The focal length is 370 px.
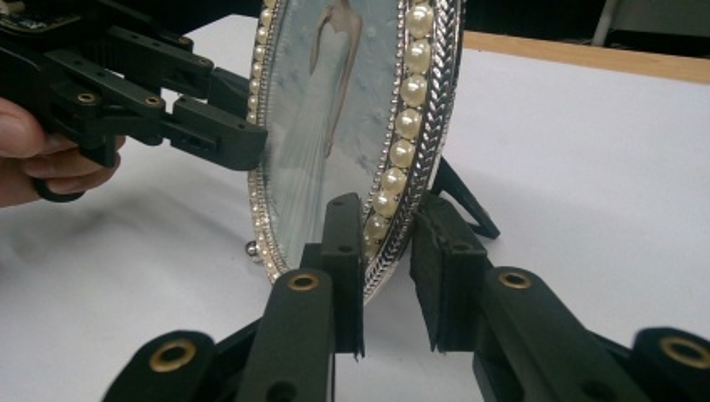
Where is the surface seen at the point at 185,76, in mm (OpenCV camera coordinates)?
(-89, -65, 190)

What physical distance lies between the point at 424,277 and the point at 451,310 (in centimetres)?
1.2

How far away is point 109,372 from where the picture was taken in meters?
0.170

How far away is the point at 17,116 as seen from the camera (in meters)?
0.148

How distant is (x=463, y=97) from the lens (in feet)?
1.024

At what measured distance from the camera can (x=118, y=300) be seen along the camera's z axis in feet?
0.653

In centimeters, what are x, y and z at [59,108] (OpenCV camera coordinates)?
(-12.1, -3.8, 14.9)

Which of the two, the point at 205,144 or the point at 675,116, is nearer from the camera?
the point at 205,144

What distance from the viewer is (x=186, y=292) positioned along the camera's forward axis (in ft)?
0.651

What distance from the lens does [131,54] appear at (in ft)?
0.592

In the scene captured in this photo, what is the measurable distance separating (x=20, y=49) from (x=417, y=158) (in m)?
0.165

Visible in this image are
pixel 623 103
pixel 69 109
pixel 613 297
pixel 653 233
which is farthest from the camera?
pixel 623 103

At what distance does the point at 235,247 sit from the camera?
0.219 meters

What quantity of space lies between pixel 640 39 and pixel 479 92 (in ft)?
4.982

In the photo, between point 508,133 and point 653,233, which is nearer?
point 653,233

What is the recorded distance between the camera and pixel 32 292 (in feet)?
0.688

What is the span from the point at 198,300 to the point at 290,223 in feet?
0.242
